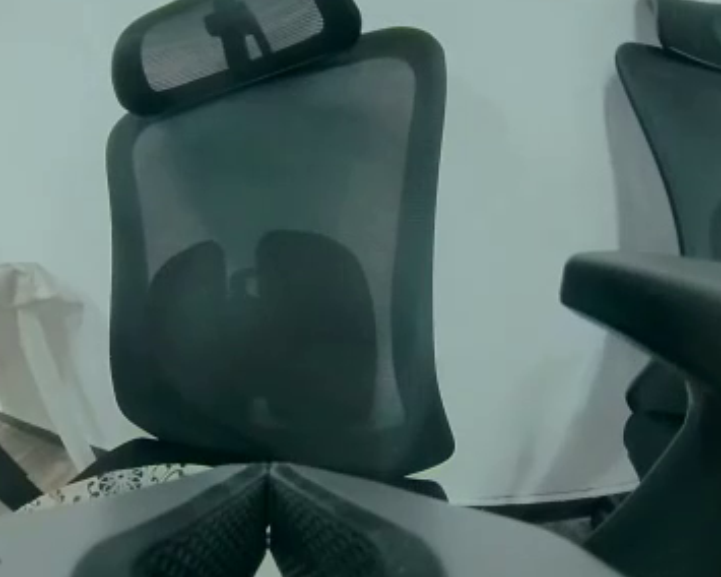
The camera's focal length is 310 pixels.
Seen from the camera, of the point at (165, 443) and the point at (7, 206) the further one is the point at (7, 206).
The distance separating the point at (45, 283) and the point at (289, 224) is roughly 63.7 cm.
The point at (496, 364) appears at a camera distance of 54.3 cm.
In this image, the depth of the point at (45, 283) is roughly 46.8 cm.
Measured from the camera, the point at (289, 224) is 34.5 cm away.
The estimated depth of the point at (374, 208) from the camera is 33.7 cm.
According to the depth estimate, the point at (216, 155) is 37.0 cm from the camera.
